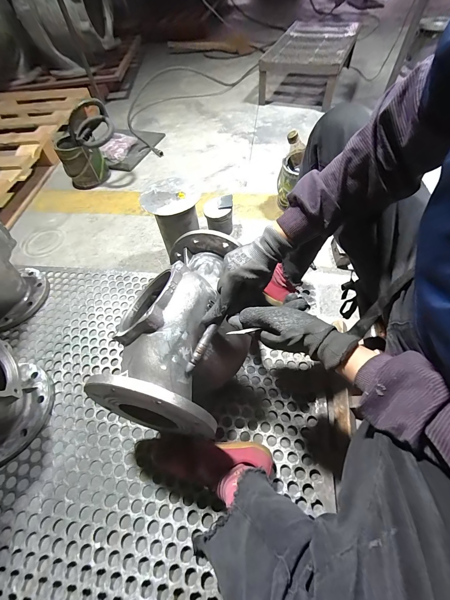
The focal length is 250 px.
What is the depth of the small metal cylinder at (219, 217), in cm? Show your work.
Edges: (228, 194), (228, 235)
Physical size: about 12.9 cm
Size in pixels = 235 - 194 = 41 px
Distance = focal length * physical size / size in pixels = 250 * 12.9 / 41 = 78.7 cm
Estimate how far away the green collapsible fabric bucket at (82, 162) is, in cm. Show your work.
Edges: (68, 135), (94, 188)
Physical size: about 22.9 cm
Size in pixels = sqrt((94 - 68)^2 + (188 - 135)^2) = 59 px
Distance = focal length * physical size / size in pixels = 250 * 22.9 / 59 = 97.0 cm
